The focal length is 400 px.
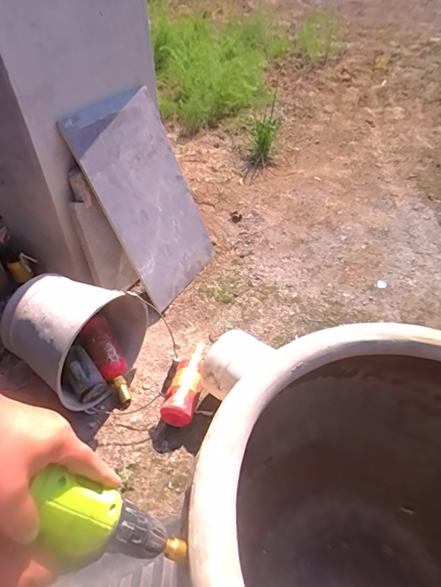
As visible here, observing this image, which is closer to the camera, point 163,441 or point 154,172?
point 163,441

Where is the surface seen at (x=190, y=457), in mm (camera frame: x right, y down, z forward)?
(-70, 379, 909)

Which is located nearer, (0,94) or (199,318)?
(0,94)

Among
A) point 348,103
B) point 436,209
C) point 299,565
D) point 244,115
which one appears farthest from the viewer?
point 348,103

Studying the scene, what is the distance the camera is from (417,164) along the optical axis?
5.788 ft

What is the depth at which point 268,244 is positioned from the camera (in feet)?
4.822

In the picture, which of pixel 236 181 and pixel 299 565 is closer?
pixel 299 565

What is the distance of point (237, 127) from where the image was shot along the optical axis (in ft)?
6.944

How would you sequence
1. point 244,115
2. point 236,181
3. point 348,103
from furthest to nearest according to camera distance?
1. point 348,103
2. point 244,115
3. point 236,181

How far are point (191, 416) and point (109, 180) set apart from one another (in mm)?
664

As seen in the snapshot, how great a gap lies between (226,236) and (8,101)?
836 mm

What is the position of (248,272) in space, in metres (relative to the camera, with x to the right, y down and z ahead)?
(0.096, -0.073, 1.354)

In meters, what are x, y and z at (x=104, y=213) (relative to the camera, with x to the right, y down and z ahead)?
(-0.319, -0.219, 1.090)

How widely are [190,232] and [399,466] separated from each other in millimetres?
903

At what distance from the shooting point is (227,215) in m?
1.608

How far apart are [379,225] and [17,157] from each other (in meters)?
1.226

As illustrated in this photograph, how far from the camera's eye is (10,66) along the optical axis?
83.9 centimetres

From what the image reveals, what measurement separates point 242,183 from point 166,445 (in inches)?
49.39

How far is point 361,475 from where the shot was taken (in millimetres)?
790

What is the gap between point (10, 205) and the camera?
1141 millimetres

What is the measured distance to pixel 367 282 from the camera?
1286 millimetres

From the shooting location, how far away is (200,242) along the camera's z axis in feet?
4.539

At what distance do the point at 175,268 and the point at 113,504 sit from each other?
3.191 feet
